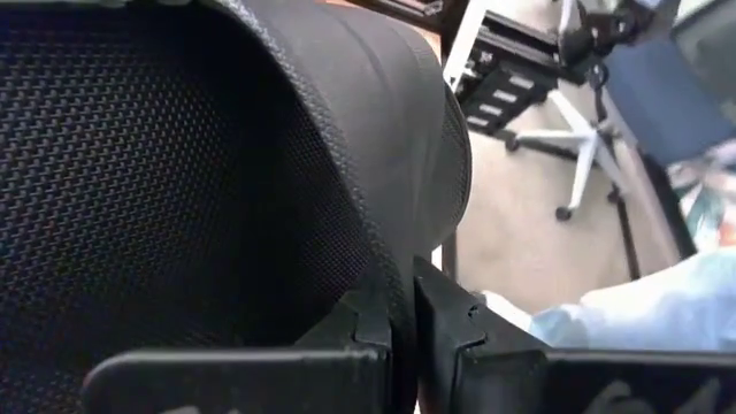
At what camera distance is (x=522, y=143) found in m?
1.905

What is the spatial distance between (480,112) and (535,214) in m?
1.203

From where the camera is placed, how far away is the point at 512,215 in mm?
1732

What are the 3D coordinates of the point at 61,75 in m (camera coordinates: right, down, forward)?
(-0.086, -0.037, 0.102)

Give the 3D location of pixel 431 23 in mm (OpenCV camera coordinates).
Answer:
(93, -282, 561)

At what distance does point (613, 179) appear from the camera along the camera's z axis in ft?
6.651

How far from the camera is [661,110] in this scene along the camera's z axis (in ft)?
4.688

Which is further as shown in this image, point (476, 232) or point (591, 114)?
point (591, 114)

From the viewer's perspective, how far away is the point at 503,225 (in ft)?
5.559

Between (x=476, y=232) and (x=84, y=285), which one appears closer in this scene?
(x=84, y=285)

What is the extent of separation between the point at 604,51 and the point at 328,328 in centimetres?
72.6

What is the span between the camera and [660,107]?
4.697 ft

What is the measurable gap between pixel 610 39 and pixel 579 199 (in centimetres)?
143.0

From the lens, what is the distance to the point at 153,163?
12.0 cm

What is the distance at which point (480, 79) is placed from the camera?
66.7 centimetres

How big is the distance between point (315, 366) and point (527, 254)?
71.04 inches

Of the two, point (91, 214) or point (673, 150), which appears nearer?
point (91, 214)

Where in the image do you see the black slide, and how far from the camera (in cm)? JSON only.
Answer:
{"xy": [396, 286], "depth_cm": 7.5}
